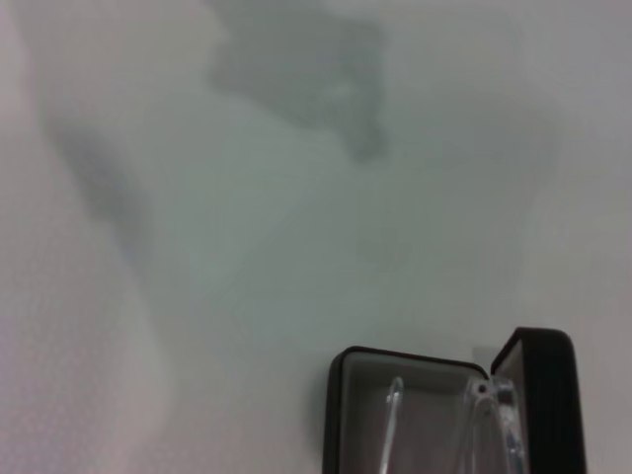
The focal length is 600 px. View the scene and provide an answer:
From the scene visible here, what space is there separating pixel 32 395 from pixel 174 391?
0.052m

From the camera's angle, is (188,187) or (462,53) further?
(462,53)

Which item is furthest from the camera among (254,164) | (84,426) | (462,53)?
(462,53)

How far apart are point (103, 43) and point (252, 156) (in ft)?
0.288

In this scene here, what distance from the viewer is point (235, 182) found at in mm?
285

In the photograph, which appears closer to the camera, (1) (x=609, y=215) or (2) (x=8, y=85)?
(2) (x=8, y=85)

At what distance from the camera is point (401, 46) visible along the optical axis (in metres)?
0.349

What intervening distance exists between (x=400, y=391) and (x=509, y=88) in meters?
0.202

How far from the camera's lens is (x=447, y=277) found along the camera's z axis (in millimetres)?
304

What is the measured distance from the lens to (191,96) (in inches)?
11.53

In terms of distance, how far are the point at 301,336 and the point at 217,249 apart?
5.5 centimetres

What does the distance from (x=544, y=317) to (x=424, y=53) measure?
165mm

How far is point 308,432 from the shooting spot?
0.837ft

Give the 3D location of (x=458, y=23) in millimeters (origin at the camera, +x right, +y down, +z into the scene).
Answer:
(83, -133, 371)

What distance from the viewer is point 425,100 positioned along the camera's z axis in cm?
34.1

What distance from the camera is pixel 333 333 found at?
27.4cm

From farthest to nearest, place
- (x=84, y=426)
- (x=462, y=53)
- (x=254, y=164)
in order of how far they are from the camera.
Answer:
(x=462, y=53) → (x=254, y=164) → (x=84, y=426)

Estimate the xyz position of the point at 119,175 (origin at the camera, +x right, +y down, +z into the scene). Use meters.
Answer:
(-0.090, -0.028, 0.267)

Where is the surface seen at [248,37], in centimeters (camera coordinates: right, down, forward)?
(-3.9, -10.6, 31.6)

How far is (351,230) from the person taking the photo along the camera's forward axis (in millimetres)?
296

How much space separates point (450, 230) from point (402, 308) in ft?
0.177

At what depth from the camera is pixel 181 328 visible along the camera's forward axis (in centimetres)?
25.3
